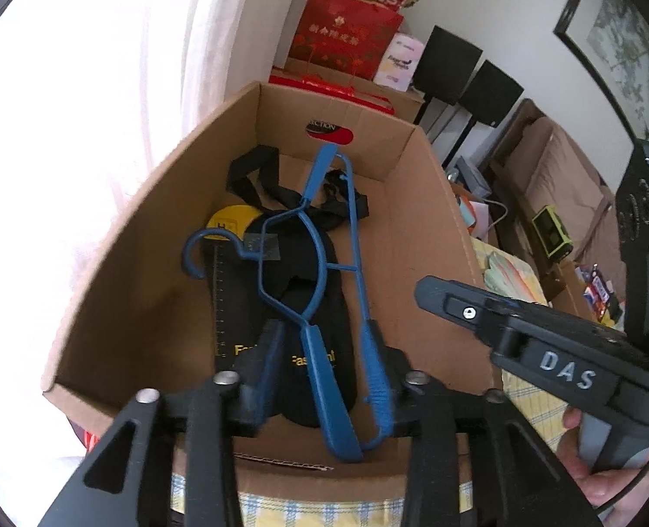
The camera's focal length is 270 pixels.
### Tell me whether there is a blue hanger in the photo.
Yes, there is a blue hanger in the photo.

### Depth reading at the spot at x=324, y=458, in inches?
7 in

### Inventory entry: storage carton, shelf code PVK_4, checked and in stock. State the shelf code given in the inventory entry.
The shelf code is PVK_4.

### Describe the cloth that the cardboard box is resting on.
The cardboard box is resting on a yellow checked cloth.

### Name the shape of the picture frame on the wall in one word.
Rectangular

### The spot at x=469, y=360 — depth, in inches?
6 in

